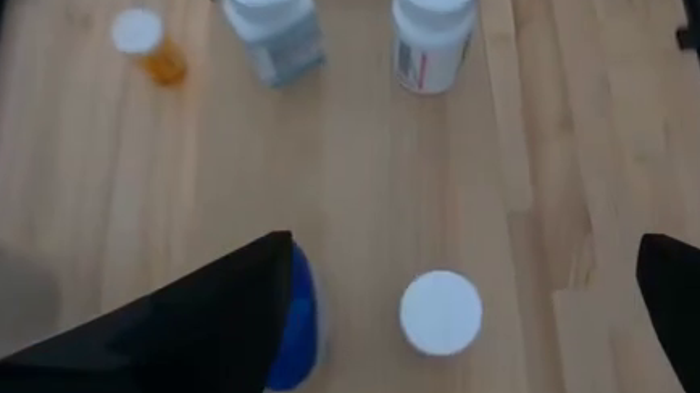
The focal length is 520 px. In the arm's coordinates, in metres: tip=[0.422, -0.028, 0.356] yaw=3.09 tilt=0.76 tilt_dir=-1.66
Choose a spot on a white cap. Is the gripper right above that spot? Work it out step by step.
White cap: at (442, 305)
Going straight down, the gripper lands at: (441, 333)
Offset right in the picture ≈ 0.000 m
Offset up in the picture ≈ 0.013 m
Picture right, in the arm's axes = (cos(yaw), sin(yaw)) = (cos(3.09), sin(3.09)) = (-0.999, 0.052)
Picture up, in the arm's axes = (-sin(yaw), cos(yaw)) = (-0.052, -0.999)
Move = offset right × picture right + offset up × picture up = 0.000 × (-0.999, 0.052) + 0.013 × (-0.052, -0.999) = (-0.001, -0.013) m
New position = tip + move = (0.422, -0.028) + (-0.001, -0.013) = (0.421, -0.041) m
Length of the move = √((-0.001)² + (-0.013)²) = 0.013 m
Lined up (within 0.02 m)? 0.013 < 0.02, so yes
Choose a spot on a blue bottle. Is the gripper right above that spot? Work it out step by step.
Blue bottle: at (299, 348)
Going straight down, the gripper lands at: (441, 333)
Offset right in the picture ≈ -0.062 m
Offset up in the picture ≈ -0.007 m
Picture right, in the arm's axes = (cos(yaw), sin(yaw)) = (cos(3.09), sin(3.09)) = (-0.999, 0.052)
Picture up, in the arm's axes = (-sin(yaw), cos(yaw)) = (-0.052, -0.999)
Move = offset right × picture right + offset up × picture up = -0.062 × (-0.999, 0.052) + (-0.007) × (-0.052, -0.999) = (0.062, 0.004) m
New position = tip + move = (0.422, -0.028) + (0.062, 0.004) = (0.484, -0.024) m
Length of the move = √(0.062² + 0.004²) = 0.062 m
Lined up (within 0.02 m)? 0.062 ≥ 0.02, so no
